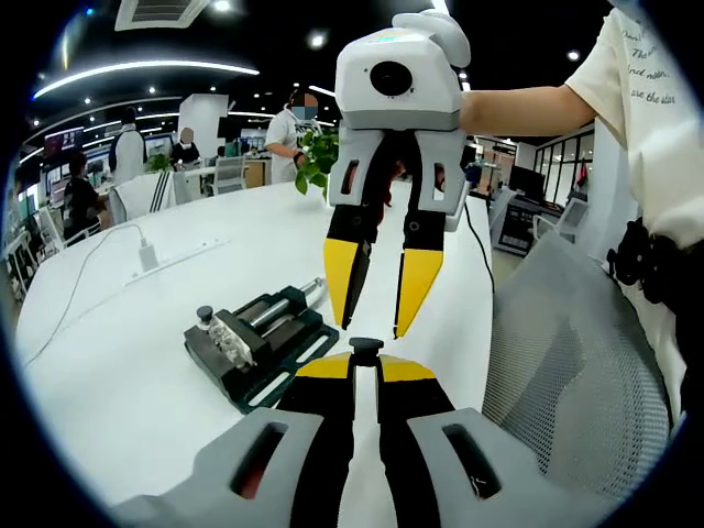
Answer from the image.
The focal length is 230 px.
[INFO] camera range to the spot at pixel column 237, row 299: 31 cm
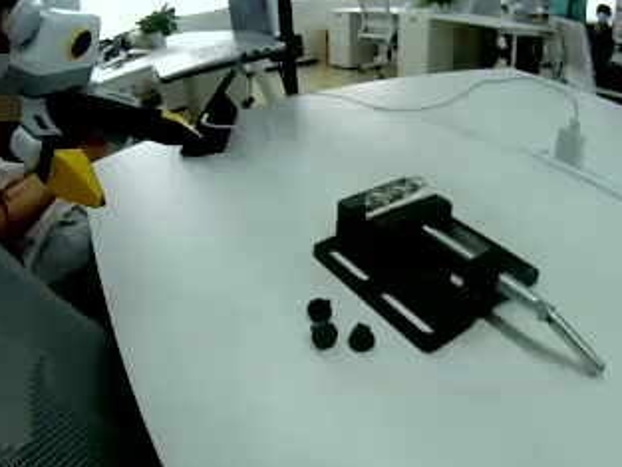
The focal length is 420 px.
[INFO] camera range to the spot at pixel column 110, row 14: 335 cm
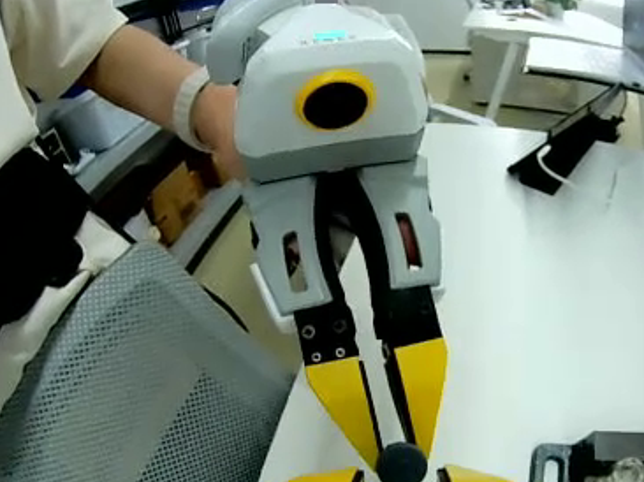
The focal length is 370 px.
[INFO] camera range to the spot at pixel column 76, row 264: 20 cm
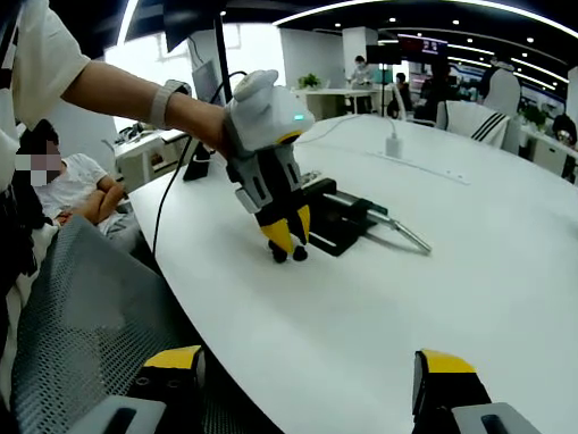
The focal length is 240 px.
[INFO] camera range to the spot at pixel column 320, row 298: 24 cm
